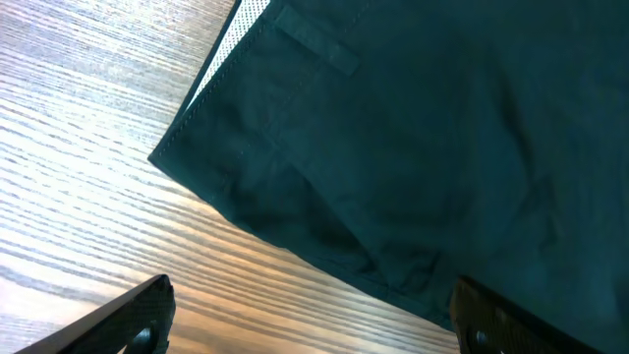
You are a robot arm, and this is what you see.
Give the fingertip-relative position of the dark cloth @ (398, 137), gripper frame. Right: 5.1 centimeters; up: 1.0 centimeters; forward: 11.2 centimeters
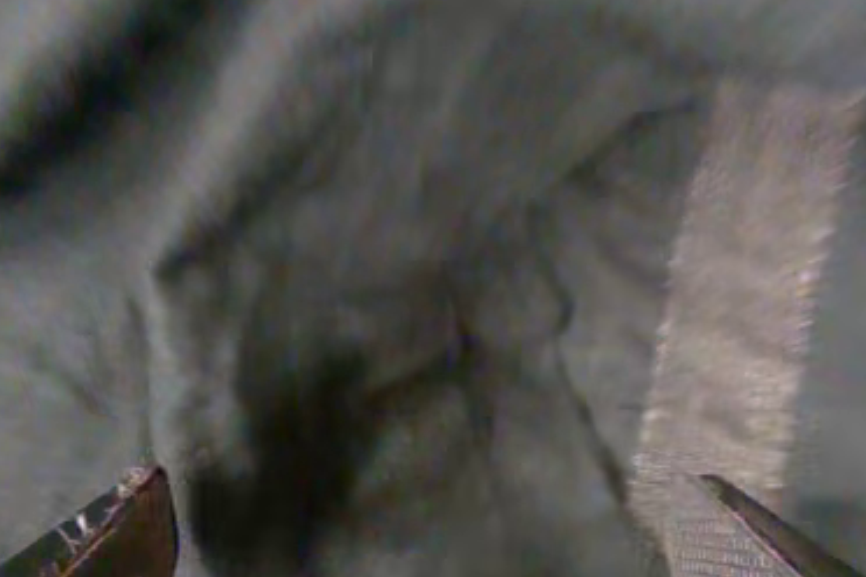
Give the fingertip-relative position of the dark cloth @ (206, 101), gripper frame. Left: 4.5 centimeters; up: 3.4 centimeters; forward: 6.8 centimeters
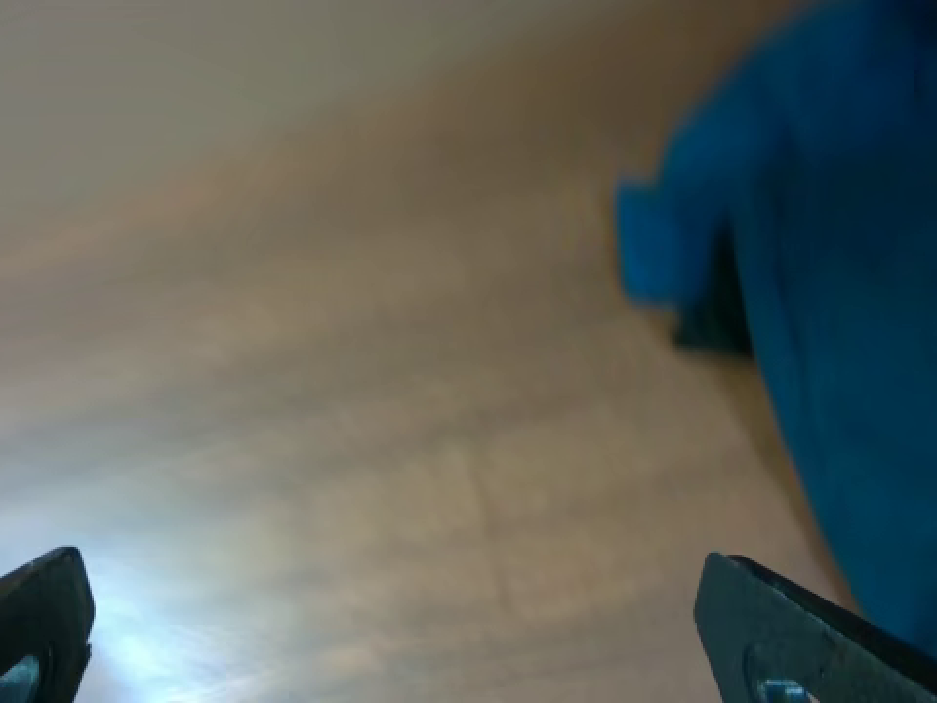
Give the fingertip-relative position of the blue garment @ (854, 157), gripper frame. Right: 24.2 centimeters; up: 2.5 centimeters; forward: 28.6 centimeters
